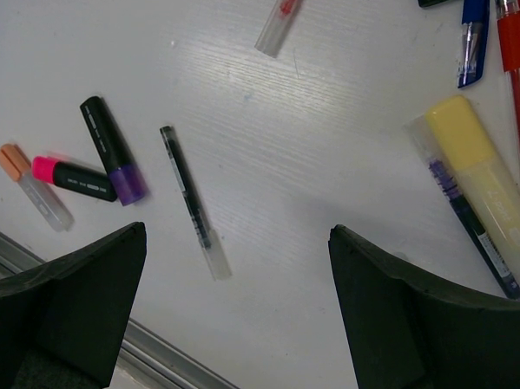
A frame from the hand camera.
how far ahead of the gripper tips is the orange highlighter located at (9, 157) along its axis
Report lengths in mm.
The orange highlighter located at (9, 157): 182mm.

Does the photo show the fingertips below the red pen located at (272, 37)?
Yes.

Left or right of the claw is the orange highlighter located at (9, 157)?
Left for the orange highlighter located at (9, 157).

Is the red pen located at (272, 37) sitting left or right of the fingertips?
Going by the photo, right.

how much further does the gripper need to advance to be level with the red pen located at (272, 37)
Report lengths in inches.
Still 6.3in.

